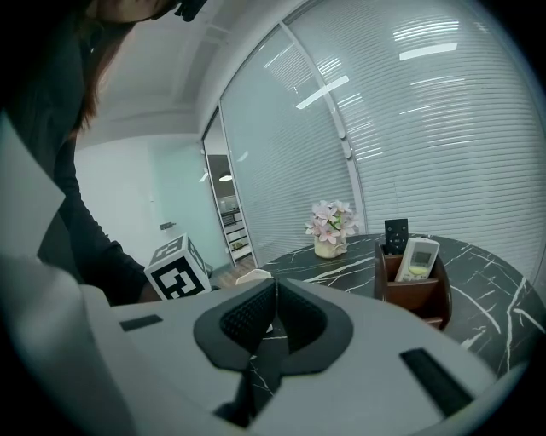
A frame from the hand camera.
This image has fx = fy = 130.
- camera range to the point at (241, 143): 107.8 centimetres.
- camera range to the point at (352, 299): 6.3 centimetres.
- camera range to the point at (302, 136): 66.9 centimetres.
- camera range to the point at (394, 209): 44.9 centimetres.
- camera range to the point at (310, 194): 74.2 centimetres.
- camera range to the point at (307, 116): 60.7 centimetres.
